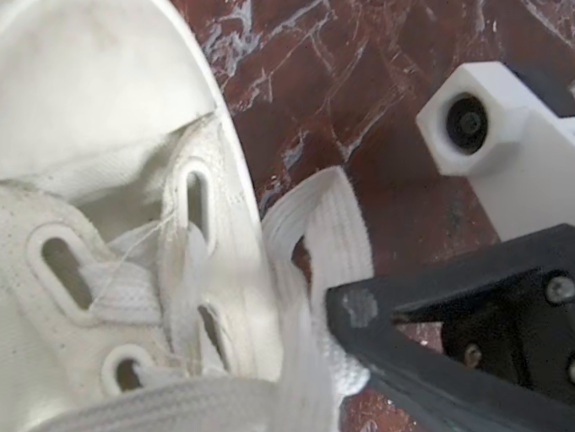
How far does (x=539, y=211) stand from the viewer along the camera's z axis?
0.215 meters

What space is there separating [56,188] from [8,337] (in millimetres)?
33

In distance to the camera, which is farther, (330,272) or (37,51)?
(330,272)

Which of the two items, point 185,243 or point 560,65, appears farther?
point 560,65

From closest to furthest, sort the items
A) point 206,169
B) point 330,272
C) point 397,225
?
point 206,169, point 330,272, point 397,225

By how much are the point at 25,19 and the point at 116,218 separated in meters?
0.047

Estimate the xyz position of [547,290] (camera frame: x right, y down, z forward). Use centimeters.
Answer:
(6.9, 1.9, 17.1)

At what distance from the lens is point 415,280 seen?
6.33 inches

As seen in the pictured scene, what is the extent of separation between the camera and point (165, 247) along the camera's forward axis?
0.430 feet

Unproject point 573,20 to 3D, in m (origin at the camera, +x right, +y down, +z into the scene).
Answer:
(0.165, -0.109, 0.366)

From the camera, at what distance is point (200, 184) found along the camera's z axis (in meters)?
0.143

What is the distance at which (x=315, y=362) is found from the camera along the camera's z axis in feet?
0.446

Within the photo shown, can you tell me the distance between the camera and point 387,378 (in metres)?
0.150

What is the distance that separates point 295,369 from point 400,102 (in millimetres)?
165

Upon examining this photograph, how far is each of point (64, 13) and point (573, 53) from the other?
32.7 cm

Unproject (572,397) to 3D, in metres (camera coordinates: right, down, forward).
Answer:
(0.069, 0.042, 0.157)

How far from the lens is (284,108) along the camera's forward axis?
226mm

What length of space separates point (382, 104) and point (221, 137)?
126mm

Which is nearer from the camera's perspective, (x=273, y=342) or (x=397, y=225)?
(x=273, y=342)

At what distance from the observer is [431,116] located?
22.9cm

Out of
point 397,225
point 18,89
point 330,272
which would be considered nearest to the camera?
point 18,89

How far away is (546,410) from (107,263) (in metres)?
0.108

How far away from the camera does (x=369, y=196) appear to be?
0.254 m
